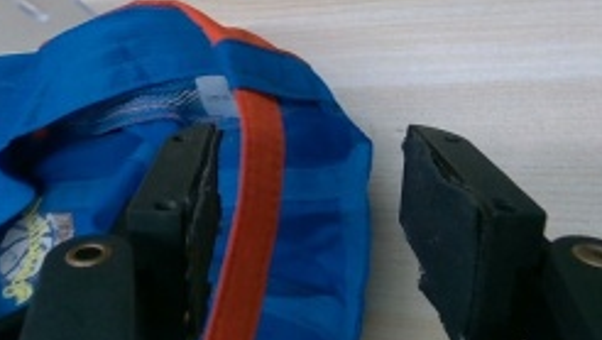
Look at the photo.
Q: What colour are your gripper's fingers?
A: Your gripper's fingers are black.
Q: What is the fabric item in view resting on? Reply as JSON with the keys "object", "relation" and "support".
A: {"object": "fabric item", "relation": "on", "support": "pale surface"}
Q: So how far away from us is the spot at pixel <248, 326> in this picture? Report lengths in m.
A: 0.137 m
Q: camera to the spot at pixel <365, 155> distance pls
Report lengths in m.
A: 0.167 m
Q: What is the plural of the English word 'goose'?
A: The plural of 'goose' is 'geese'.
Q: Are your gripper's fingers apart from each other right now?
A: Yes, they're apart.
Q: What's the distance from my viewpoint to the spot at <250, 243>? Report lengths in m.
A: 0.136 m
